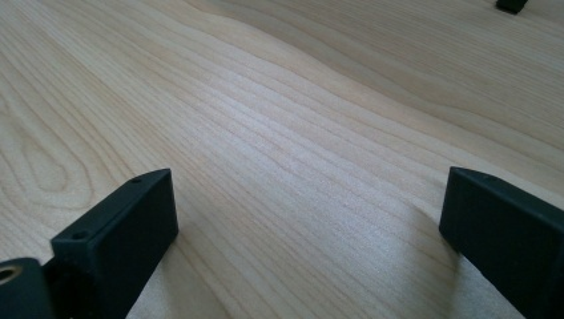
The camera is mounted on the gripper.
farther one between the spot at pixel column 176, row 130 and the spot at pixel column 480, row 16:
the spot at pixel column 480, row 16
the spot at pixel column 48, row 170 camera range:
12.0 cm
foreground pick, the spot at pixel column 321, row 194 vs the spot at pixel column 439, row 95:
the spot at pixel column 321, row 194
3D dist the spot at pixel column 48, row 170 to the spot at pixel column 439, row 95:
18.3 cm
closer to camera (the spot at pixel column 488, row 239 vs the spot at pixel column 311, row 283):
the spot at pixel column 488, row 239
